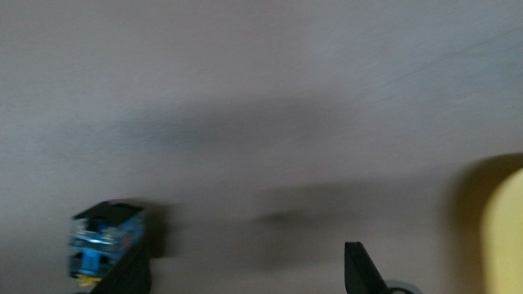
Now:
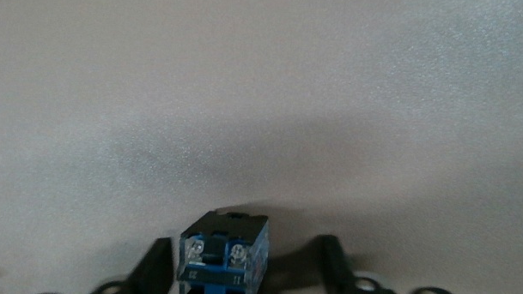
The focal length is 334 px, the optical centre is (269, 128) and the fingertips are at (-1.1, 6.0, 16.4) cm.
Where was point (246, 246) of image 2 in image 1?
[114, 227]
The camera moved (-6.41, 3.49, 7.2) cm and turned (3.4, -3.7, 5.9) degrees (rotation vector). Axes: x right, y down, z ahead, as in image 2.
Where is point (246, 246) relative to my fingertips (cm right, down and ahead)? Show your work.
Same point in image 1: (114, 227)
Lens distortion: small
Corrected for the turn = (114, 227) rotated by (-3.4, 3.7, -5.9) degrees = (148, 260)
Parallax in x = 148 − 246 = -98 px
Pixels from centre = 148 − 269 = -121 px
Depth = (focal length × move right − pixels from centre × move ahead) ÷ parallax = (334 × (-6.41) − (-121) × 7.2) ÷ (-98) = (-2140.94 − (-871.2)) ÷ (-98) = -1269.74 ÷ (-98) = 13.0 cm
Right of the camera = (x − centre x) × depth ÷ focal length = (246 − 269) × 13.0 ÷ 334 = -0.9 cm
Down from the camera = (y − centre y) × depth ÷ focal length = (246 − 128) × 13.0 ÷ 334 = 4.6 cm
Offset = (right, down, depth) − fingertips = (-0.9, 4.6, 13.0) − (-1.1, 6.0, 16.4) = (0.2, -1.4, -3.4) cm
Is that point where the fingertips would close? maybe
